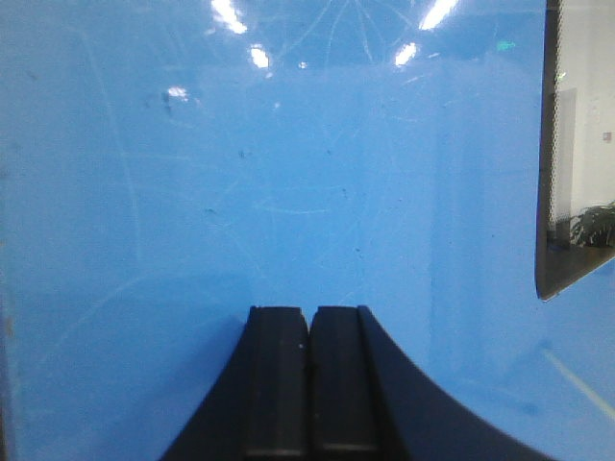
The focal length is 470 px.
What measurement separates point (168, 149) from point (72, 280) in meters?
0.04

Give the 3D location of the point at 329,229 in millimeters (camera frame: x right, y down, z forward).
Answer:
(7, 4, 149)

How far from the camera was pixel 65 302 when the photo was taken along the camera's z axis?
103 mm

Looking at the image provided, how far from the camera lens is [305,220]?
142 millimetres

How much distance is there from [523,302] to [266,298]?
0.514 ft

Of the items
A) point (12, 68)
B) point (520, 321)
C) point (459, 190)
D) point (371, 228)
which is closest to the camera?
point (12, 68)

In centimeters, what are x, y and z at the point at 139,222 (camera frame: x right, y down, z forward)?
(-3.9, 0.1, 11.1)

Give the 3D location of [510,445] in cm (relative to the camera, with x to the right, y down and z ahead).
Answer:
(2.7, 3.0, 6.3)

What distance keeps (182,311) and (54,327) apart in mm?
29

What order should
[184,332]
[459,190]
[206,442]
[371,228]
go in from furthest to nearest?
[459,190] → [371,228] → [184,332] → [206,442]

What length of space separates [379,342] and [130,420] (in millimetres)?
67

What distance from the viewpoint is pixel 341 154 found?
0.15 m

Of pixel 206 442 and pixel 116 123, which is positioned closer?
pixel 206 442

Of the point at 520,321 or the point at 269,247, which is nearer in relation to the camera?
the point at 269,247

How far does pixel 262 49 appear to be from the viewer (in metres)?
0.12

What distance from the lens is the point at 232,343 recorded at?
5.13 inches

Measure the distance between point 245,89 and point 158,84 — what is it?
23 millimetres

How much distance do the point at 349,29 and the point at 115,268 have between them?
0.10m

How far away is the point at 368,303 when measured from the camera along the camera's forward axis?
165mm

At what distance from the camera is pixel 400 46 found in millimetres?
161

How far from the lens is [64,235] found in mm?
102

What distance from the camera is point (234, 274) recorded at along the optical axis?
128 mm
